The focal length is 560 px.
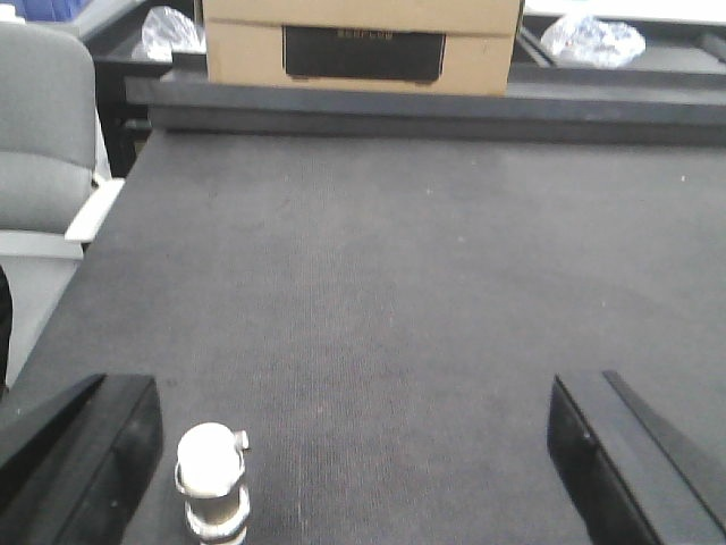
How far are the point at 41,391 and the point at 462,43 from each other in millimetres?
714

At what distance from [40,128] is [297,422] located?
0.89 metres

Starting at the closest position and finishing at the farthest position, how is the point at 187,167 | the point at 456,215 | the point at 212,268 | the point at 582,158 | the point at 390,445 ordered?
the point at 390,445 < the point at 212,268 < the point at 456,215 < the point at 187,167 < the point at 582,158

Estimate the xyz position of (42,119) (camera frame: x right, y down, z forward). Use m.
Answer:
(-0.571, -0.240, 1.051)

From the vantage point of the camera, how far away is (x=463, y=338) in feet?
1.79

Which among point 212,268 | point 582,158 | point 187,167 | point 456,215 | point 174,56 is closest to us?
point 212,268

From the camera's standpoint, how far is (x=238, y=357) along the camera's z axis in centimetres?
51.0

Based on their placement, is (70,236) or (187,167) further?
(70,236)

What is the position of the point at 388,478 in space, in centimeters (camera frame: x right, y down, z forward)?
(2.9, 17.2, 42.1)

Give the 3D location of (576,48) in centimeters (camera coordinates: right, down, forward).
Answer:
(63.1, -55.7, 156.6)

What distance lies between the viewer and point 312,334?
539mm

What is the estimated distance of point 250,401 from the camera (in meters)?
0.47

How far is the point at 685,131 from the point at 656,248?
0.36 meters

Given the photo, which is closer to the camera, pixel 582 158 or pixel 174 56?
pixel 582 158

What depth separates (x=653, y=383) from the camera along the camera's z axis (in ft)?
1.69

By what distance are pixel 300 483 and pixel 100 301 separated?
0.29m

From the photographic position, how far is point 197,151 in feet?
2.75

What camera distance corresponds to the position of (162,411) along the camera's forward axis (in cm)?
45.9

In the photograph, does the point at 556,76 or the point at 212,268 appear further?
the point at 556,76

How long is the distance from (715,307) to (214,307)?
53.2cm

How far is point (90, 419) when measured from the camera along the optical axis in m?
0.10

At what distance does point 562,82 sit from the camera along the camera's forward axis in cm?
110.3

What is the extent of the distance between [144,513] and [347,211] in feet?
1.40
